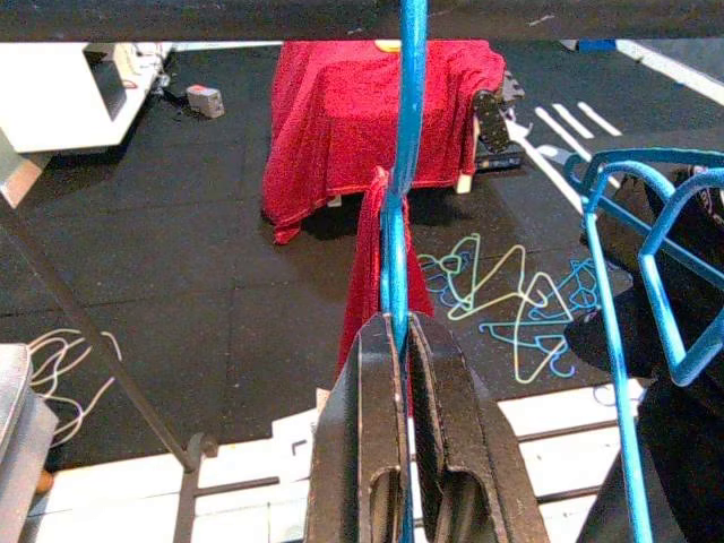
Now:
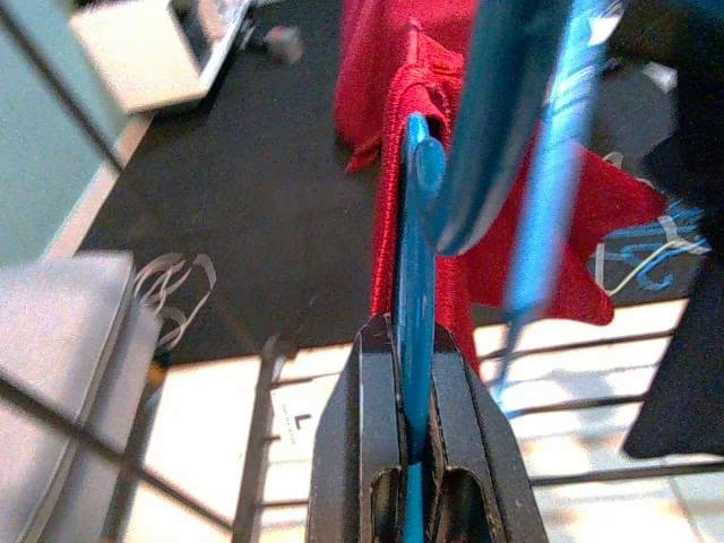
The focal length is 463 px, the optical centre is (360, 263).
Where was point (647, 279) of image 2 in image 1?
[555, 370]
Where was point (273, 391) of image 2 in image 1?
[195, 500]
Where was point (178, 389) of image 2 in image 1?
[71, 498]
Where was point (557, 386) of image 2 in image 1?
hidden
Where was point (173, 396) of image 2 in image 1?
[64, 508]
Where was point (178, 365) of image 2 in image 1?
[72, 467]
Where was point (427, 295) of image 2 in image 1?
moved
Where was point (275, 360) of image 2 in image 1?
[199, 463]
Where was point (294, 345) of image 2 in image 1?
[215, 441]
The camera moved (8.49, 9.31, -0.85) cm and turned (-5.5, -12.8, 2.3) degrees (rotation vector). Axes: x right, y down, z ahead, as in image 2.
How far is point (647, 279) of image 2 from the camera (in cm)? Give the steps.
Same point in image 1: (555, 370)
Lens distortion: small
Corrected for the turn = (555, 370) rotated by (5.5, 12.8, -2.3) degrees = (691, 324)
Shift in y = 324 - 279 = 45 px
Pixels from centre = 324 - 263 = 61 px
Depth = (focal length * move down - pixels from centre * move ahead) / shift = (463 * 9.31 - 61 * (-0.85)) / 45 = (4310.53 - (-51.85)) / 45 = 4362.38 / 45 = 96.9 cm
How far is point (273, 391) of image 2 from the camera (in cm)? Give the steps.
Same point in image 1: (195, 500)
Lens distortion: small
Corrected for the turn = (195, 500) rotated by (5.5, 12.8, -2.3) degrees = (317, 440)
Shift in y = 440 - 391 = 49 px
Pixels from centre = 440 - 263 = 177 px
Depth = (focal length * move down - pixels from centre * move ahead) / shift = (463 * 9.31 - 177 * (-0.85)) / 49 = (4310.53 - (-150.45)) / 49 = 4460.98 / 49 = 91.0 cm
